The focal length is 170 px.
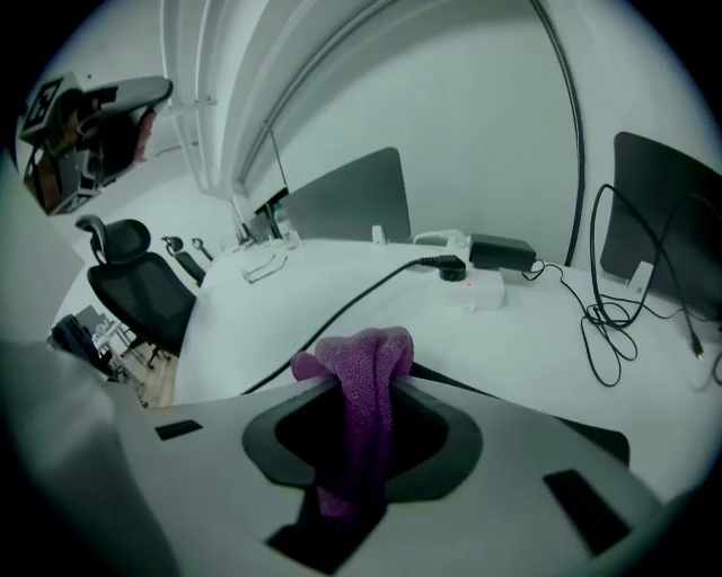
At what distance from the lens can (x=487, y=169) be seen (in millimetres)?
398

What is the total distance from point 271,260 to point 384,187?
0.537 m

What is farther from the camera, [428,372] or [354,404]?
[428,372]

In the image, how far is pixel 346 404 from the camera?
85mm

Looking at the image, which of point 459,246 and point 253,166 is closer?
point 459,246

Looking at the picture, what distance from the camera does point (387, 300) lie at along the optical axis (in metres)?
0.257

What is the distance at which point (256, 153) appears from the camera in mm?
1356

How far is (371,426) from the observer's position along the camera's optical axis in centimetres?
8.0

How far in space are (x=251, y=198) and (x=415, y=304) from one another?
297.9cm

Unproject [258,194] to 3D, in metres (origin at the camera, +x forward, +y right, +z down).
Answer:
(1.821, -1.354, -1.213)

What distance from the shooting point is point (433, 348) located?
0.541 ft

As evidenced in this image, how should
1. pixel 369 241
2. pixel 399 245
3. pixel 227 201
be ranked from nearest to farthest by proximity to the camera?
pixel 399 245, pixel 369 241, pixel 227 201

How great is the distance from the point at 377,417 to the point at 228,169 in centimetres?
303.8

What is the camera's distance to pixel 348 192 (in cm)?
48.7

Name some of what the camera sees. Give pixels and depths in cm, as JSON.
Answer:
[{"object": "fuzzy purple cloth", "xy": [359, 396], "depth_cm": 8.5}]

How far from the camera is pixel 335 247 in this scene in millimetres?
585

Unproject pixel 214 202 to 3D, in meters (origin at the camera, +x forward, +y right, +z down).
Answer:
(2.196, -2.585, -1.497)

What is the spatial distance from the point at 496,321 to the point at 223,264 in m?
1.498
